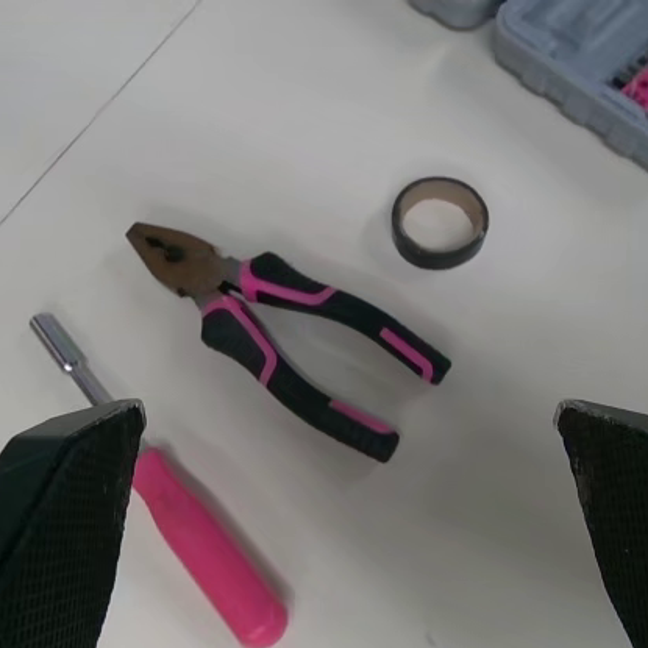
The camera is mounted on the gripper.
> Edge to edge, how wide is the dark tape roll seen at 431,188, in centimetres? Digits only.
4.1
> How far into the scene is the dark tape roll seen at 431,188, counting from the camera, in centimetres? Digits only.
27.6
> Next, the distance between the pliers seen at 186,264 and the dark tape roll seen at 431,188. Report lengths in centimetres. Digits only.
11.5
